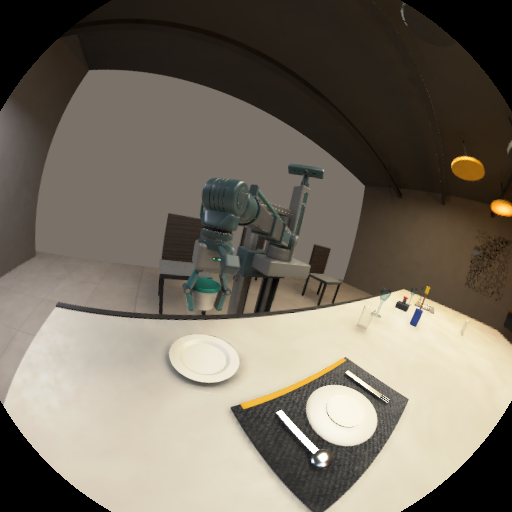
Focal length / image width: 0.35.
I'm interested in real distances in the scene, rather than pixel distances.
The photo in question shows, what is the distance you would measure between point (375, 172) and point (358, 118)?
92.41 inches

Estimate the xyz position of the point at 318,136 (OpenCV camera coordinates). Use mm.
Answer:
(1439, -2751, 3259)

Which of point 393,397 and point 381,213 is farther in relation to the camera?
point 381,213

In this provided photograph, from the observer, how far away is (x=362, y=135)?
2339 mm

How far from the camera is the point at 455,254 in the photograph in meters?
2.495

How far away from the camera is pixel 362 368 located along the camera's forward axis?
424 millimetres

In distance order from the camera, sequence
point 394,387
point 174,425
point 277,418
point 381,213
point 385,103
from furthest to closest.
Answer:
point 381,213
point 385,103
point 394,387
point 277,418
point 174,425

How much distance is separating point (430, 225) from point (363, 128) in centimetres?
336.4

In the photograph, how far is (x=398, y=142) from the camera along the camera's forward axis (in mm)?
2169

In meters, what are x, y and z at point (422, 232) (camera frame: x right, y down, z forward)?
(4.730, -0.668, 3.422)

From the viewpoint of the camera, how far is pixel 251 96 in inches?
92.45

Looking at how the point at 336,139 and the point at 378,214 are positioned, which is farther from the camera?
the point at 378,214

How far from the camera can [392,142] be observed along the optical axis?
89.65 inches

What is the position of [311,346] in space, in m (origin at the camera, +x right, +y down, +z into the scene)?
(0.191, 0.312, 0.536)

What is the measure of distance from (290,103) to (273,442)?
3.846 m

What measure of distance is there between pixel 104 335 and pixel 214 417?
345 millimetres

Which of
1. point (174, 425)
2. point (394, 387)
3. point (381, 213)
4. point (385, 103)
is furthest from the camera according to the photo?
point (381, 213)

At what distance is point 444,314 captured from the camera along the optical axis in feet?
3.804

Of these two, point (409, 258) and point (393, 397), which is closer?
point (393, 397)

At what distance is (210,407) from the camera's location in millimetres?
247

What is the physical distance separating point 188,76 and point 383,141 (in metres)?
3.907

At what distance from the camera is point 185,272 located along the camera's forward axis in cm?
176.9

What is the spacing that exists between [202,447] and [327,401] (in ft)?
0.914
